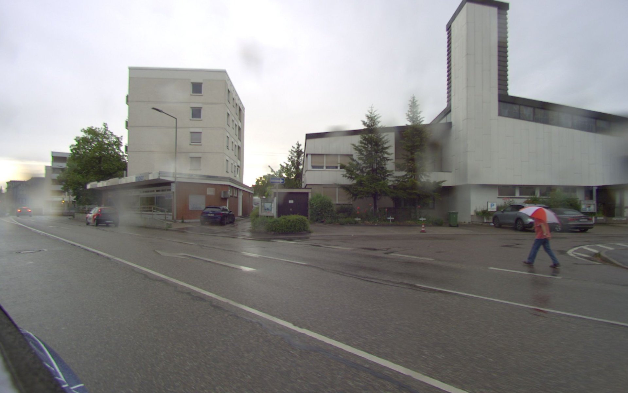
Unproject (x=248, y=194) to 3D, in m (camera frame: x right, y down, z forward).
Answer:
(-8.23, -0.20, 44.49)

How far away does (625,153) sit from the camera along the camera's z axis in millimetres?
26260

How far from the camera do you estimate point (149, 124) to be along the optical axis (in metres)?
36.6

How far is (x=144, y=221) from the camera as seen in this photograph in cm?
2626

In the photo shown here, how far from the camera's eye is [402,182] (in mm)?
23177

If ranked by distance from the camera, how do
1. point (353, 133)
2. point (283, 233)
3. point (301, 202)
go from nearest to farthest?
1. point (283, 233)
2. point (301, 202)
3. point (353, 133)

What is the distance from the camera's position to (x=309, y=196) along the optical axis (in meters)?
25.8

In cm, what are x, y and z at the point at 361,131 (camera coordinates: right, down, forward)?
(446, -529, 2766)

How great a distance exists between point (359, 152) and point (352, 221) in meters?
6.99

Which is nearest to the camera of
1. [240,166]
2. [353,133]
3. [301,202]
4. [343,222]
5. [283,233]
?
[283,233]

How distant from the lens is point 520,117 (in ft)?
85.6

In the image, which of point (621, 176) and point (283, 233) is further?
point (621, 176)

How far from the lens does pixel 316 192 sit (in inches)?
1078

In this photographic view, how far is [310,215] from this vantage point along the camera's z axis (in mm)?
24961

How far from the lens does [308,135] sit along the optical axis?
89.9 ft

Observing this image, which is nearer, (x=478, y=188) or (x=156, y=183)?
(x=478, y=188)

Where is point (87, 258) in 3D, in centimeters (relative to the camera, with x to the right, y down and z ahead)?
(-590, 163, 868)

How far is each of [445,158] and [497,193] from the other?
5151 millimetres

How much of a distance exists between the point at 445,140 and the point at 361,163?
9.38 metres

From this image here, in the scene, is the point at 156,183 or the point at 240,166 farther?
the point at 240,166

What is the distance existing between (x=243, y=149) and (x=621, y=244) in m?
45.2

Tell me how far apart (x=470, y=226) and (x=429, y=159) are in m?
5.45

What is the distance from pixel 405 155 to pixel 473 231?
7.69m
